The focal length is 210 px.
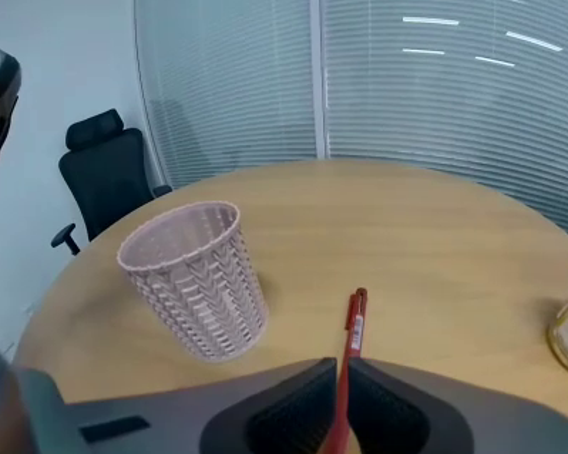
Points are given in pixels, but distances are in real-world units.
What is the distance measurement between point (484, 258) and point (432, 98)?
582mm

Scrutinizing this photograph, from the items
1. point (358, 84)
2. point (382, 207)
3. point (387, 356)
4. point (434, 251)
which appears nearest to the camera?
point (387, 356)

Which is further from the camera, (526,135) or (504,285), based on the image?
(526,135)

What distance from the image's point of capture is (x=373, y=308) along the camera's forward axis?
17.0 cm

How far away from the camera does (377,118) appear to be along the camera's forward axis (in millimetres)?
638

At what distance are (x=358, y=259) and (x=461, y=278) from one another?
0.397 ft

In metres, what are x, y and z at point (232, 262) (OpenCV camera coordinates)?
(-0.032, 0.022, 0.136)

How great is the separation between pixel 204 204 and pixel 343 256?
0.523ft

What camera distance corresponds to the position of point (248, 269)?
0.506 ft

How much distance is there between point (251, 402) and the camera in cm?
6.0

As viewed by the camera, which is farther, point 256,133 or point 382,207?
point 256,133

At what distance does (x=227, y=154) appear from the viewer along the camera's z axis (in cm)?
103.4

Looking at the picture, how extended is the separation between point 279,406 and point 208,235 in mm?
155

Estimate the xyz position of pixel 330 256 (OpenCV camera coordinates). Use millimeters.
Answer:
(55, 35, 248)

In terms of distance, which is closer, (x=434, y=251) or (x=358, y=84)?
(x=434, y=251)

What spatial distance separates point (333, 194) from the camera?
429mm

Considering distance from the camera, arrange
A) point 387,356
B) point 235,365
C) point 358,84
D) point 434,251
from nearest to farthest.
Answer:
point 387,356 < point 235,365 < point 434,251 < point 358,84

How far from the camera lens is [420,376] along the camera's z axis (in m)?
0.06

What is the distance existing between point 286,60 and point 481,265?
85.6cm

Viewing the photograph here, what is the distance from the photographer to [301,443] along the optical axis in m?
0.06

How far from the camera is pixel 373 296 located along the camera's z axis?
0.18m

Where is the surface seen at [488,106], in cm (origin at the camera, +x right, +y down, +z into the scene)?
(57.6, -39.5, 41.8)

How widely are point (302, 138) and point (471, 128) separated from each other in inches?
23.37
